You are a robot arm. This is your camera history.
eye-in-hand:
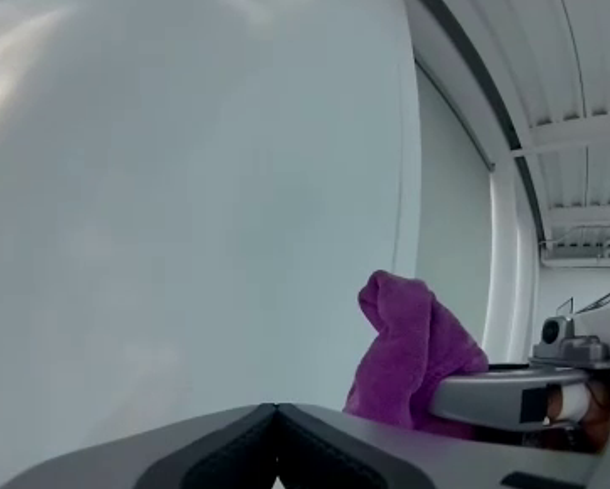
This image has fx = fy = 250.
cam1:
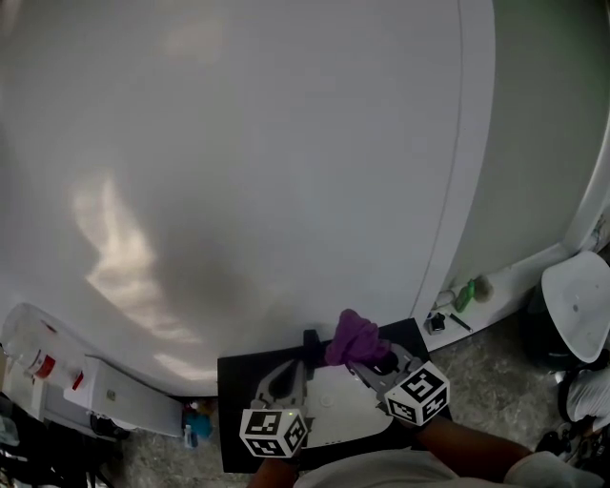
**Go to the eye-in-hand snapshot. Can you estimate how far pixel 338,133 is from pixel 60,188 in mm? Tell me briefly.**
approx 448 mm

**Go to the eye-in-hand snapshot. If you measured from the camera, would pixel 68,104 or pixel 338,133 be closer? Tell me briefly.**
That would be pixel 68,104.

